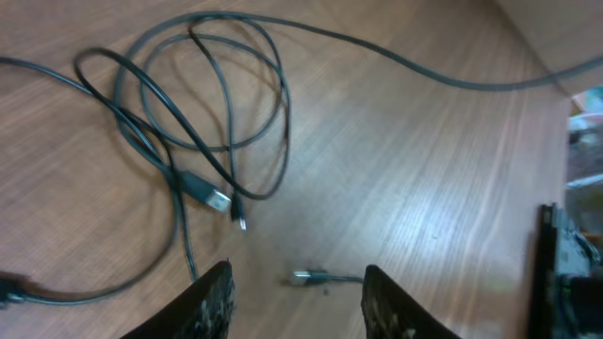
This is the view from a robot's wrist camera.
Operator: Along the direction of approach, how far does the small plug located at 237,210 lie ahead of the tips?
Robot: Approx. 12.0 cm.
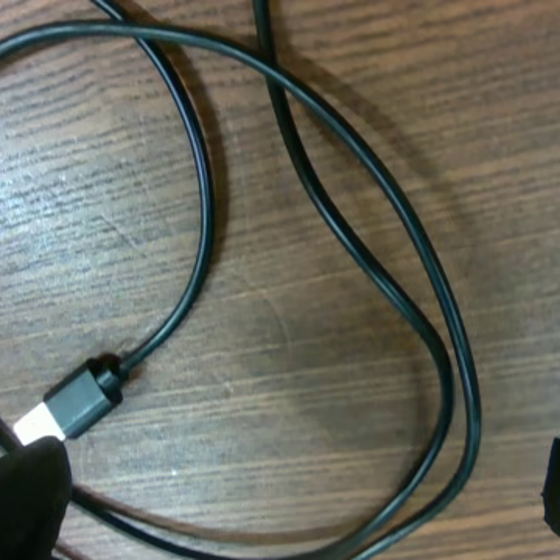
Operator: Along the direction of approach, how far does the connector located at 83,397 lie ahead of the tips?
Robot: Approx. 3.6 cm.
